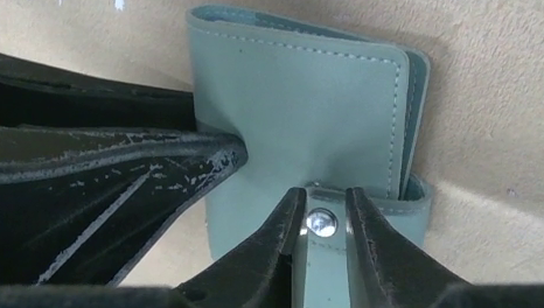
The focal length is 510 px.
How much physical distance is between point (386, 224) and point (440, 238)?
0.209 ft

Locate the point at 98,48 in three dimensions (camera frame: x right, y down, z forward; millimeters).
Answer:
(-69, -43, 212)

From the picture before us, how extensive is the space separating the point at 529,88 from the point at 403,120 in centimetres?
3.4

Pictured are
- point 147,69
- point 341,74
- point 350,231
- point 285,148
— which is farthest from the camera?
point 147,69

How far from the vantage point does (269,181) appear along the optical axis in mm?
170

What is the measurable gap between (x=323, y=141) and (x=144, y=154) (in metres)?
0.05

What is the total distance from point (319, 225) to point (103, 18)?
0.12m

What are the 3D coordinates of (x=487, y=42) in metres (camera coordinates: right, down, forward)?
(0.057, -0.029, 0.127)

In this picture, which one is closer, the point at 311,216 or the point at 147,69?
the point at 311,216

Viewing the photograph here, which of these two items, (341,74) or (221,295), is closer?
(221,295)

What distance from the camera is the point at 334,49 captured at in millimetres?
135

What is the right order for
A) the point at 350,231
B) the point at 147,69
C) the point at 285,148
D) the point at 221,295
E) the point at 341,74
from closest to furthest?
1. the point at 221,295
2. the point at 350,231
3. the point at 341,74
4. the point at 285,148
5. the point at 147,69

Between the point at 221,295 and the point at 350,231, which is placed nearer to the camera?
the point at 221,295

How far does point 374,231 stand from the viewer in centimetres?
10.4

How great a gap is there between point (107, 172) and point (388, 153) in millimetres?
77

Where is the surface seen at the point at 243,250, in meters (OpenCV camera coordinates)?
(-0.005, 0.018, 0.098)

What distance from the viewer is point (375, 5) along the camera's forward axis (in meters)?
0.14

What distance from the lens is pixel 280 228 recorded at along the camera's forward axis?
0.11m

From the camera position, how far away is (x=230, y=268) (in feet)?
0.29

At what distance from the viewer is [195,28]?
152 millimetres

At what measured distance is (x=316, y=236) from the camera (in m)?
0.16

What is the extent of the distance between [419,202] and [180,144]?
2.86 inches

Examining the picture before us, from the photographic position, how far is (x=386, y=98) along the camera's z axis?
13.5 cm
